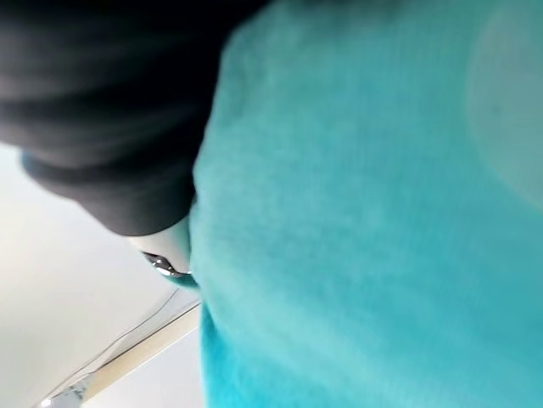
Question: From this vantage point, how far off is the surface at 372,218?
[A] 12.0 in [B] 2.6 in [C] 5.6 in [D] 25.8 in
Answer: [B] 2.6 in

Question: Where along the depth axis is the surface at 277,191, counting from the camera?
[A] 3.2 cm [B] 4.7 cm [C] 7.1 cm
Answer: [C] 7.1 cm

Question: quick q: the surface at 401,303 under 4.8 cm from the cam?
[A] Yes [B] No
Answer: [B] No

